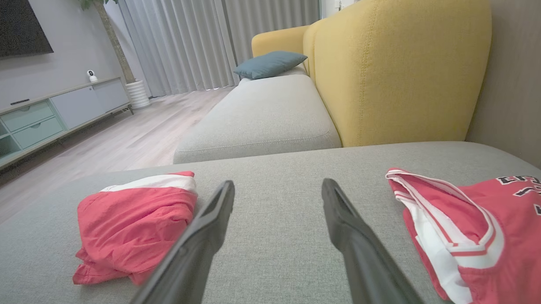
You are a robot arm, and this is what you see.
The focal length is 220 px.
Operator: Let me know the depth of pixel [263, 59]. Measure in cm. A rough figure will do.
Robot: Close to 180 centimetres.
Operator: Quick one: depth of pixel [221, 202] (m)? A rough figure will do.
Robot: Roughly 0.09 metres.
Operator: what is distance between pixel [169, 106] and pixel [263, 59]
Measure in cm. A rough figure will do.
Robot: Around 193 centimetres, point to point.
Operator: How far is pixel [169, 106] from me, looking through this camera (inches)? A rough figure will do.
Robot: The camera is 124 inches from pixel [169, 106].
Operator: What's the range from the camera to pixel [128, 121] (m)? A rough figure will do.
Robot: Maybe 2.67 metres.
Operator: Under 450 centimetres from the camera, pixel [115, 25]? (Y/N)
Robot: Y
